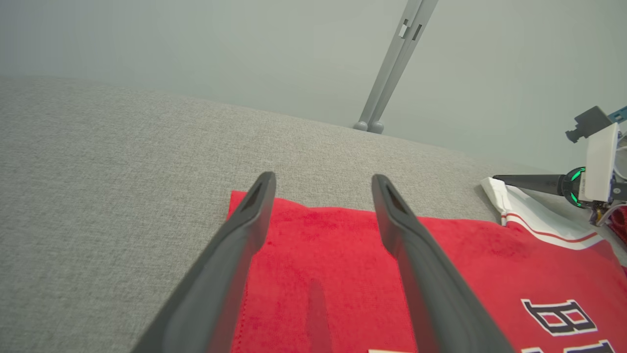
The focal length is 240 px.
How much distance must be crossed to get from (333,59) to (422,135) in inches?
14.36

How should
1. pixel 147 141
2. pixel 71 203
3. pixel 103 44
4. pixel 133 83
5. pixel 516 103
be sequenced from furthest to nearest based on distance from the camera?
pixel 516 103
pixel 133 83
pixel 103 44
pixel 147 141
pixel 71 203

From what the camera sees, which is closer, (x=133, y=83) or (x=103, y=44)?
(x=103, y=44)

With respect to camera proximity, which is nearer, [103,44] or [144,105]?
[144,105]

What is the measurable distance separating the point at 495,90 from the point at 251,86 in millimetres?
658

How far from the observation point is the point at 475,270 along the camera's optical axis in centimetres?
18.5

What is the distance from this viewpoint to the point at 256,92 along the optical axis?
0.579 metres

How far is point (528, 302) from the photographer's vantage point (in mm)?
173

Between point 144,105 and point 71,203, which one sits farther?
point 144,105

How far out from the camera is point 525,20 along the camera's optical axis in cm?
54.1

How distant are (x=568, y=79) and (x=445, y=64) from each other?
400 mm

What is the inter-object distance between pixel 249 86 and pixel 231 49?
87 millimetres

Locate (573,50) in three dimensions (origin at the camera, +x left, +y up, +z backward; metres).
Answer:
(-0.690, 0.311, -0.591)

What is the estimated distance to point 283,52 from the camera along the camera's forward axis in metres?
0.528

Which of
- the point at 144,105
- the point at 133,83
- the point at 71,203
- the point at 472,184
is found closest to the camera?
the point at 71,203

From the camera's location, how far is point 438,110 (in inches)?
26.49

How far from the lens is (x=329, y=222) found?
0.184 metres

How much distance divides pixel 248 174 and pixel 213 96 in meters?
0.448

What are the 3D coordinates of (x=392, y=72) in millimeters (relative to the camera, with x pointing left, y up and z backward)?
(-195, 236, -590)

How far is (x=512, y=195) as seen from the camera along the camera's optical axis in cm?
27.7

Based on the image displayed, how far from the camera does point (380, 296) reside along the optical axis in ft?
0.496

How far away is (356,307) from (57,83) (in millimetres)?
369

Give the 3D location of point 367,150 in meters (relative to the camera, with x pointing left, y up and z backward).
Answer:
(-0.068, 0.022, -0.303)
